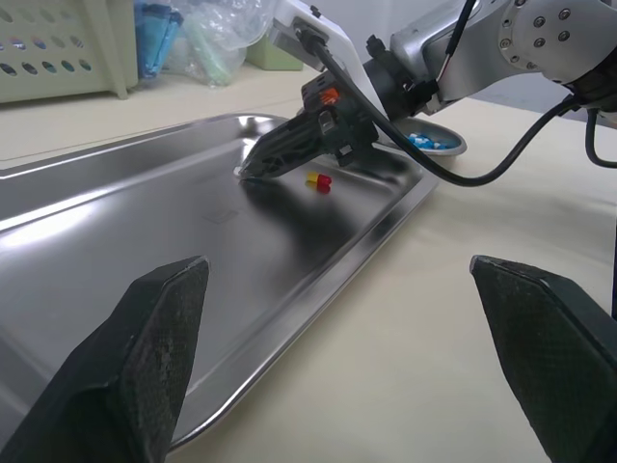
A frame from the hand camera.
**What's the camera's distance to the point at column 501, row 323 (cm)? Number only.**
8.8

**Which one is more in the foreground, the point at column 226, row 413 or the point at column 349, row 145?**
point at column 226, row 413

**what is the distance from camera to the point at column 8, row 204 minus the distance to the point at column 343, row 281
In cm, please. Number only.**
5.1

